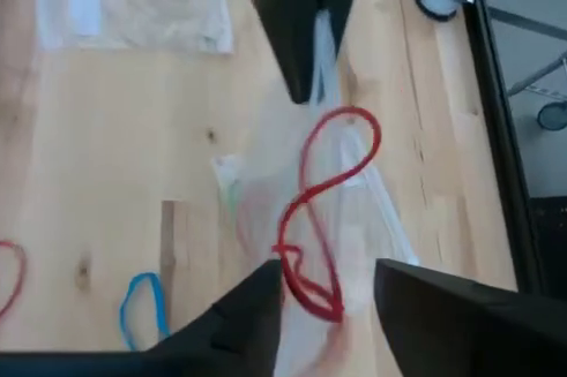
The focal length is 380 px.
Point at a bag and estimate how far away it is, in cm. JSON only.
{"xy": [186, 24], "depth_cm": 33.2}
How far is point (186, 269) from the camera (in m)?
0.282
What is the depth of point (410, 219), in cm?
36.7
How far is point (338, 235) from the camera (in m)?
0.334
